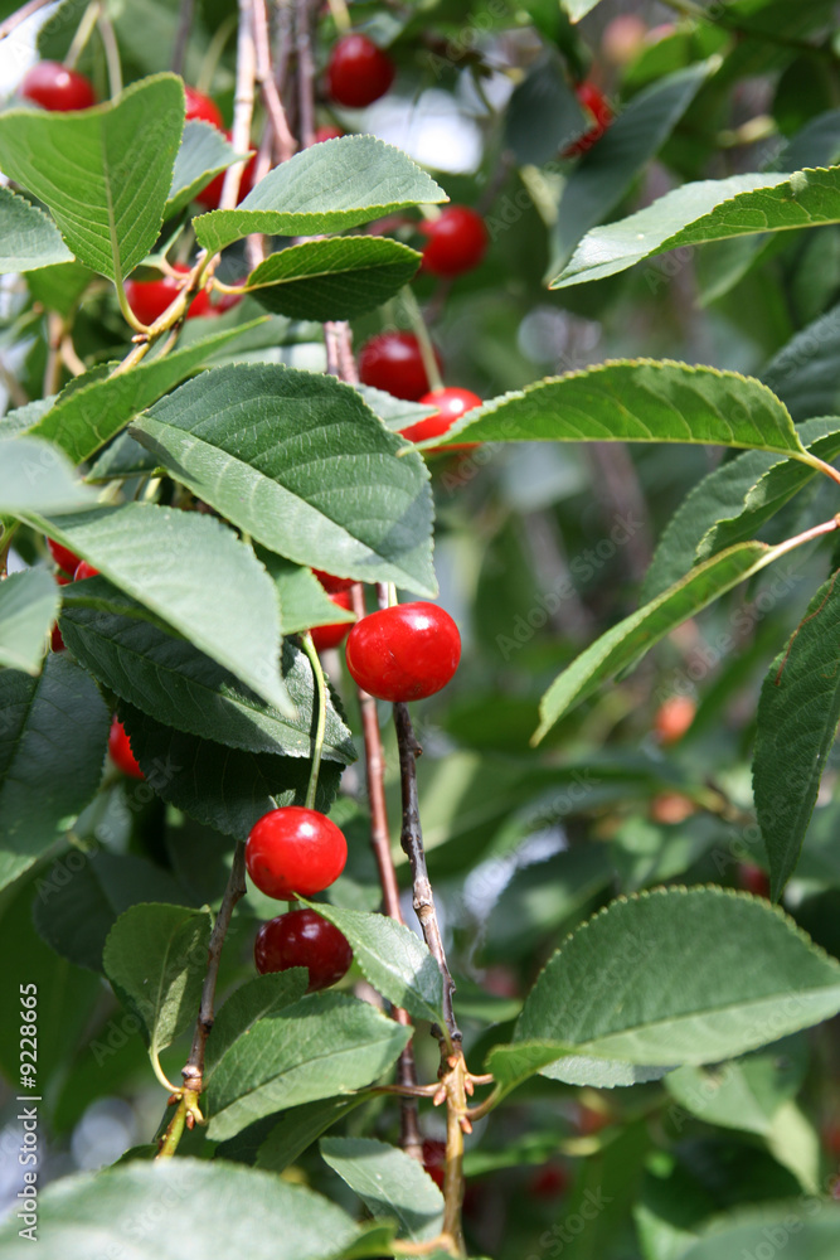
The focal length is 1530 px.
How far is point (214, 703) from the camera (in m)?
0.263
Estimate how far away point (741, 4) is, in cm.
41.1
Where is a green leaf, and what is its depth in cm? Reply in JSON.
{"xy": [637, 408], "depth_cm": 26.1}
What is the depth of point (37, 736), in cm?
26.6
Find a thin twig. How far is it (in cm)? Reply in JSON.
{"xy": [420, 863], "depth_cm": 27.3}
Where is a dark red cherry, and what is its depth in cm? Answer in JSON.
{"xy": [404, 652], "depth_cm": 27.5}
